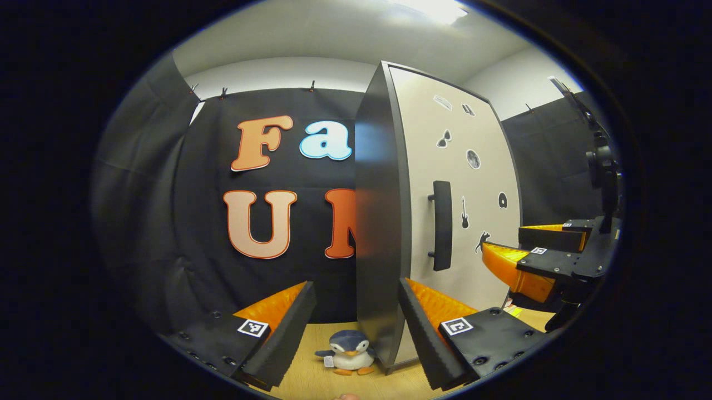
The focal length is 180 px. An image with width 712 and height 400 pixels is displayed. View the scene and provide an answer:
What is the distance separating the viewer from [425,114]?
0.275 m

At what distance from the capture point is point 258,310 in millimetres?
85

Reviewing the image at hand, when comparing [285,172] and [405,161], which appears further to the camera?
[285,172]

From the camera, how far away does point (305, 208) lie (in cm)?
63.8

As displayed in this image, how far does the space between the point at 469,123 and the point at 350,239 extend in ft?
1.861

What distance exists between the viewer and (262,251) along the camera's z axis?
0.588 metres

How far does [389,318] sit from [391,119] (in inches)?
15.76

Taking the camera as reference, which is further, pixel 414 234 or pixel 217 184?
pixel 217 184

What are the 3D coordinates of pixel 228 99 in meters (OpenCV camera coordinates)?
(-0.718, -0.668, 0.644)

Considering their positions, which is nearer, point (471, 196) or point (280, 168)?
point (471, 196)

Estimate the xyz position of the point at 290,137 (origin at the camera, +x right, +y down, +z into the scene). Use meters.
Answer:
(-0.280, -0.321, 0.687)

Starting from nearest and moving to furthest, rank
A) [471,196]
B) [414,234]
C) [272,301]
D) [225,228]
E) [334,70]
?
[272,301], [414,234], [471,196], [225,228], [334,70]

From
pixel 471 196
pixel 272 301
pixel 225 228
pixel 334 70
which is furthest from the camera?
pixel 334 70

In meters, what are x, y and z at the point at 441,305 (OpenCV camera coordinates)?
(0.059, 0.080, 0.091)

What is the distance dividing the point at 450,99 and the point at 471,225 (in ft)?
1.065

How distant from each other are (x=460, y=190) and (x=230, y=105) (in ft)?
3.624

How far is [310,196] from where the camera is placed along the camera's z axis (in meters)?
0.648

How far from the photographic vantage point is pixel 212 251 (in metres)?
0.549

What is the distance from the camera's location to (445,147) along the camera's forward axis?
271 millimetres

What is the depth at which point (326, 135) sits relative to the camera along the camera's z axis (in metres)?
0.724

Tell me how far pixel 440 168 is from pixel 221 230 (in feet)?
2.551

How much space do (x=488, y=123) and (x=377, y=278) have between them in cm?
51.1

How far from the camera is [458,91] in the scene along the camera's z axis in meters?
0.318
